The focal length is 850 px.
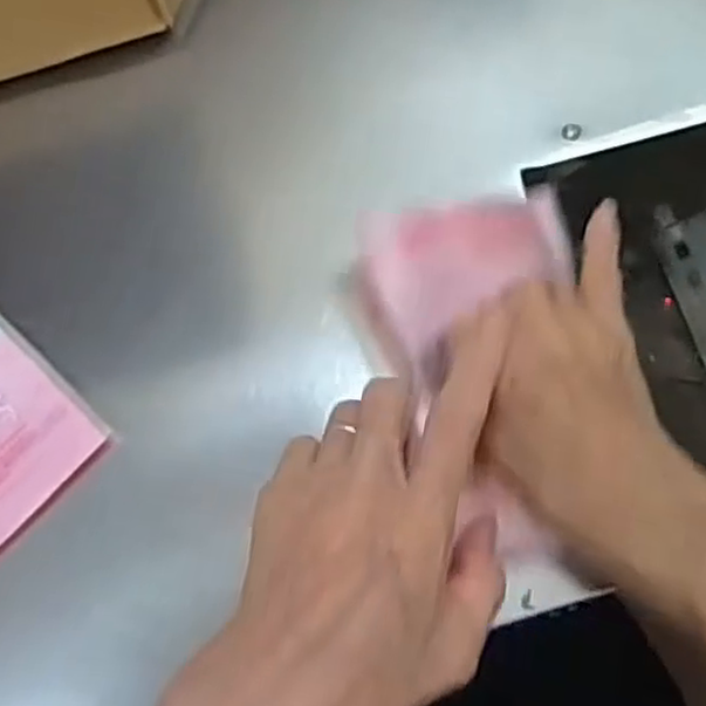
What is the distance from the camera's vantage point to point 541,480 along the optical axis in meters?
0.327

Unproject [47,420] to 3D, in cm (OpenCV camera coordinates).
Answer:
(-13.0, 2.7, 37.6)

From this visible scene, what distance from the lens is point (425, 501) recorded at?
0.304 metres

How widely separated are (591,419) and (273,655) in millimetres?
137

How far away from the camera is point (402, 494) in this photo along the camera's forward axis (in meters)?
0.308

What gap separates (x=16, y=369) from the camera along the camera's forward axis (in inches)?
15.10

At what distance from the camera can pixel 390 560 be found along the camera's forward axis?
297mm

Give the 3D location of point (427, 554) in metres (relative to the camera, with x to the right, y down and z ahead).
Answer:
(0.026, 0.067, 0.299)

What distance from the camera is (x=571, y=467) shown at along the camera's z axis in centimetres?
32.1

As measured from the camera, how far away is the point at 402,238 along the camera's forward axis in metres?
0.355

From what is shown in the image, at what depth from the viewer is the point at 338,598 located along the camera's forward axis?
295 millimetres

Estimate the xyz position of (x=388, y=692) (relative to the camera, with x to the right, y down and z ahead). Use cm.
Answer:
(1.2, 10.9, 29.3)

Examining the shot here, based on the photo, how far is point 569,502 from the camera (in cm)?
32.5
